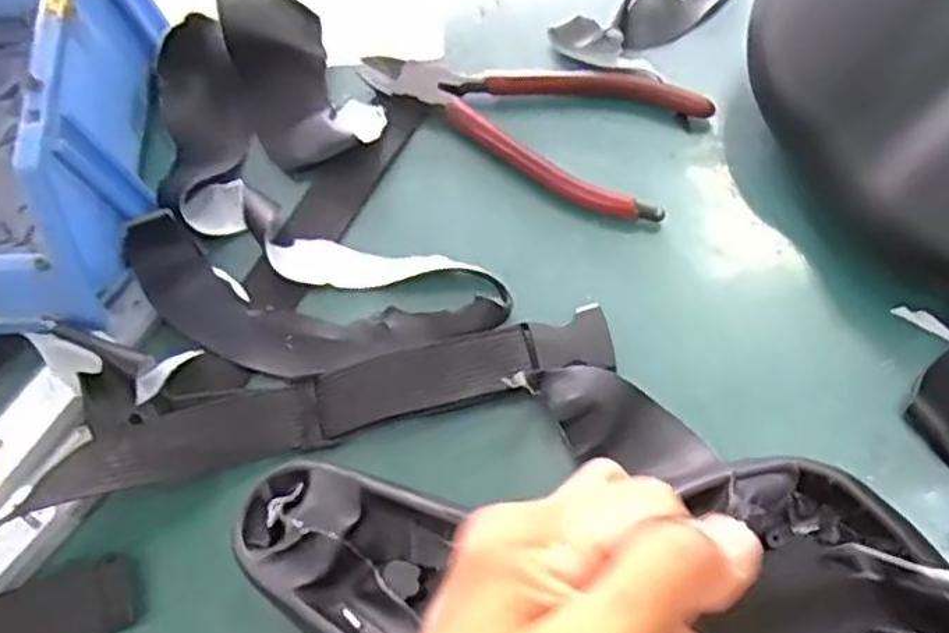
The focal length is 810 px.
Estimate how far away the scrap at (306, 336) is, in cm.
33.4
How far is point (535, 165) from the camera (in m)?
0.36
